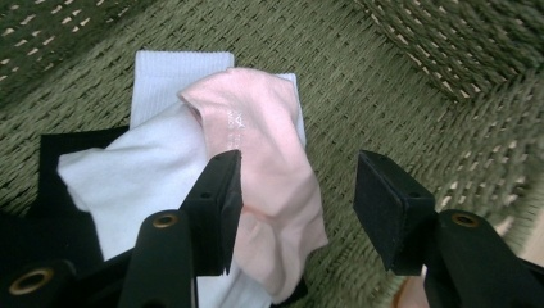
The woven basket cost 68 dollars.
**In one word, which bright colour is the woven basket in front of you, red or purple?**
Green

**Estimate the camera's range to the surface at (420, 34). Round it. Answer in a sentence.**
The surface at (420, 34) lies at roughly 23cm from the camera.

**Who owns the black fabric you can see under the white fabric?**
I can't tell from the photo who owns the black fabric.

**Please tell me the depth of the surface at (281, 23) as seen from the camera. Round it. Answer in a sentence.**
The distance between the camera and the surface at (281, 23) comes out to 23cm.

**how far away is the pink sock at (270, 159) from the camera in this shot
Round it. Answer in a sentence.**
The camera is separated from the pink sock at (270, 159) by 17cm.

**How far away does the surface at (309, 227) sit from the point where this was shot? Round it. Answer in a sentence.**
Measured from the camera, the surface at (309, 227) is 19cm away.

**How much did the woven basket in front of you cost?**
The woven basket cost 68 dollars.

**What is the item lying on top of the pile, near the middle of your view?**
A pink sock

